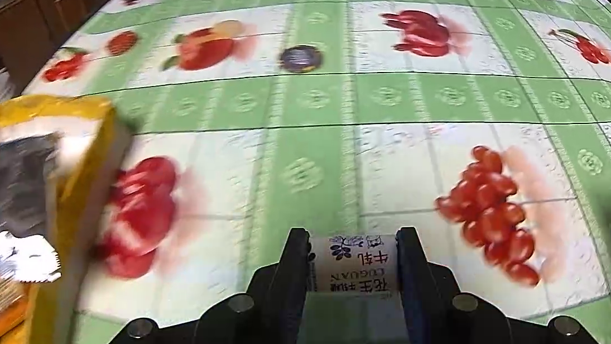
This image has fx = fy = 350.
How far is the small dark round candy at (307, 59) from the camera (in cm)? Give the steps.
True size ≈ 3.6 cm
Edge pixels: (279, 59), (323, 59)
Apparent size = 323 − 279 = 44 px
Distance from the camera = focal length × true size ÷ apparent size = 350 × 3.6 ÷ 44 = 28.6 cm
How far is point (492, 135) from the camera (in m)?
0.219
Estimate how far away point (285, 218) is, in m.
0.179
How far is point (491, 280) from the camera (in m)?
0.153
